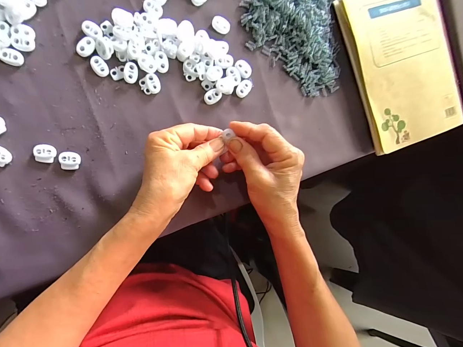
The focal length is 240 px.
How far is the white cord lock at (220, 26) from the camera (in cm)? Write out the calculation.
Endpoints: (212, 19), (229, 30)
Physical span ≈ 2.5 cm
Span in the image = √((229 - 212)² + (30 - 19)²) = 20 px
Depth = focal length × physical span / span in the image = 240 × 2.5 / 20 = 30.0 cm
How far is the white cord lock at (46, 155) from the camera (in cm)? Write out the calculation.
Endpoints: (32, 154), (57, 154)
Physical span ≈ 2.7 cm
Span in the image = 57 - 32 = 25 px
Depth = focal length × physical span / span in the image = 240 × 2.7 / 25 = 25.9 cm
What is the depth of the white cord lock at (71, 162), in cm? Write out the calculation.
Endpoints: (58, 161), (81, 161)
Physical span ≈ 2.6 cm
Span in the image = 81 - 58 = 23 px
Depth = focal length × physical span / span in the image = 240 × 2.6 / 23 = 27.1 cm
